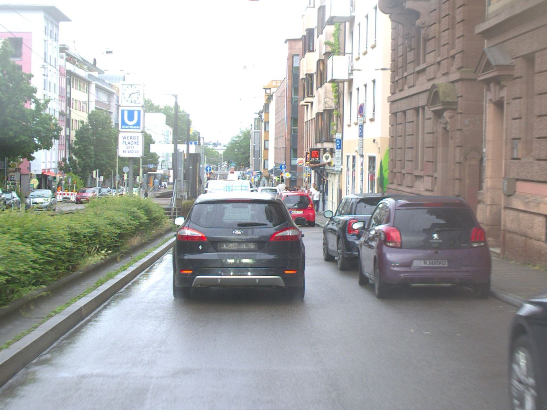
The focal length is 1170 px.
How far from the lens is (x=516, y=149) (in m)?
23.7

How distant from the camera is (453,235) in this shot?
53.7ft

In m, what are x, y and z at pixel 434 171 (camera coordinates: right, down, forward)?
(4.87, -1.01, 35.51)

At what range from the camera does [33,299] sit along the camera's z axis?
13.2 metres

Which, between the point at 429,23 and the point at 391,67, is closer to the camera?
the point at 429,23

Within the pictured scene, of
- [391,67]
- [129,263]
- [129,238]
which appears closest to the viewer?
[129,263]

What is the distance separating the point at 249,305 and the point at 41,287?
2950 mm

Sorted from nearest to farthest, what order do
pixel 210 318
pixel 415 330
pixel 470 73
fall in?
1. pixel 415 330
2. pixel 210 318
3. pixel 470 73

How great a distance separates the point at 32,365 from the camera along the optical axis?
9864 millimetres

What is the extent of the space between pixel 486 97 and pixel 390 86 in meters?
16.8

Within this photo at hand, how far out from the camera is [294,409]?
8339 millimetres

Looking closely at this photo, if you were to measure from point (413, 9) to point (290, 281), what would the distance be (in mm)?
23500

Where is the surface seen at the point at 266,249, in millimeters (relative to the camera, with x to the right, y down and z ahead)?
(-88, 565, 14837)

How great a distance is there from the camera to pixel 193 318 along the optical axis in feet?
46.5

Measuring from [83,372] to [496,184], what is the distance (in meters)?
16.8

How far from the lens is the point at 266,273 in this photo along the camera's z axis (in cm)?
1475

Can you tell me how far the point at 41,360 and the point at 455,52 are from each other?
22.7 m

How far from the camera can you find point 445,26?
33003mm

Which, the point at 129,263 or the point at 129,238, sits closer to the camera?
the point at 129,263

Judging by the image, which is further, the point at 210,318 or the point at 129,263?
the point at 129,263

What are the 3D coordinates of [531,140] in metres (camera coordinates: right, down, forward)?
(5.02, -1.24, 22.91)

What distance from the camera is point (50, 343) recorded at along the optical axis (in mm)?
10781

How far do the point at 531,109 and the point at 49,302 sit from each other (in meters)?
12.5
